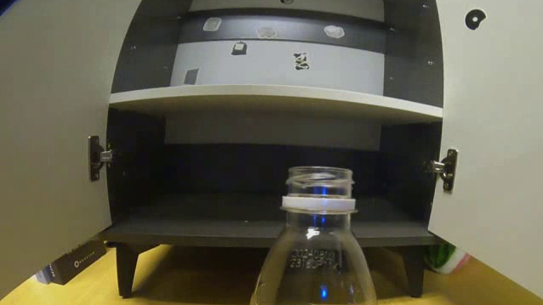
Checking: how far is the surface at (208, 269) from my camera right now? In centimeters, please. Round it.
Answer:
I'd estimate 42 cm.
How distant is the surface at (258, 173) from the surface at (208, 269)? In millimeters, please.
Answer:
240 mm
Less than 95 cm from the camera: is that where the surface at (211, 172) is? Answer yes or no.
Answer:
Yes.
